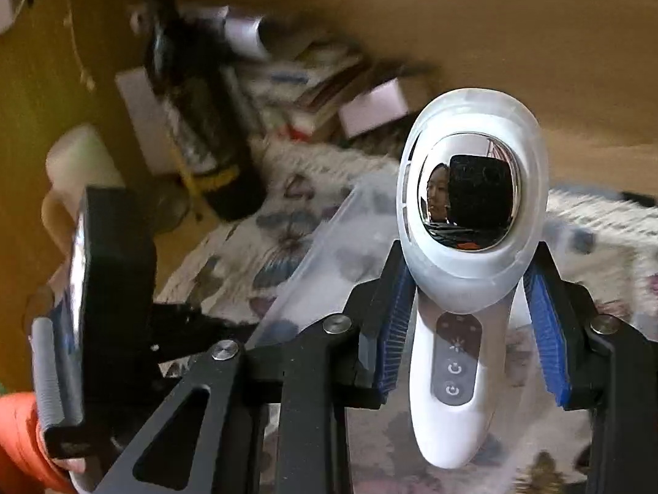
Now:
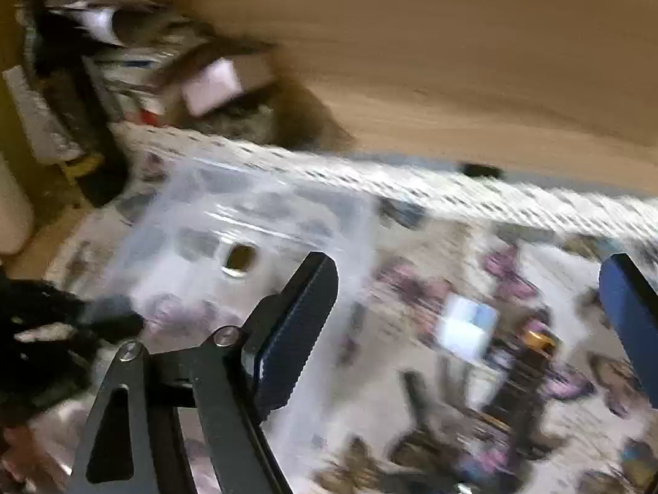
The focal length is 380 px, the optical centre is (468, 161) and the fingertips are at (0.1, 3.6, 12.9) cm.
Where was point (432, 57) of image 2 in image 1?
[599, 89]
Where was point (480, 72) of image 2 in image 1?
[640, 104]
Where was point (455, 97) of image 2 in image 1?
[616, 127]
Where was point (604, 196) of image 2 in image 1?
out of view
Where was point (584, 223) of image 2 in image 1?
out of view
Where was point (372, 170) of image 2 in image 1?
[544, 196]
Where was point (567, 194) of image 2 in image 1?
out of view
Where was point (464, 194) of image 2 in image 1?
[626, 220]
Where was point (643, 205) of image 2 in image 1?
out of view
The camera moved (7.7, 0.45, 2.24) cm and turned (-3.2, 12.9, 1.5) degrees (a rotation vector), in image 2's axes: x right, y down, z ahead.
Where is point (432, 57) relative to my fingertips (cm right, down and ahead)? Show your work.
In image 1: (599, 89)
Lens distortion: too large to triangulate
Depth ≈ 34.5 cm
Right of the camera ≈ -3.3 cm
Down from the camera ≈ -9.7 cm
Offset = (right, down, depth) - fingertips = (-3.3, -9.7, 34.5) - (0.1, 3.6, 12.9) = (-3.4, -13.3, 21.6) cm
Between the fingers? no
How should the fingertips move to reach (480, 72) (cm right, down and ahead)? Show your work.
In image 1: (640, 104)
Lens distortion: too large to triangulate
Depth ≈ 35.0 cm
Right of the camera ≈ 1.1 cm
Down from the camera ≈ -8.4 cm
Offset = (right, down, depth) - fingertips = (1.1, -8.4, 35.0) - (0.1, 3.6, 12.9) = (1.0, -12.0, 22.1) cm
Between the fingers? no
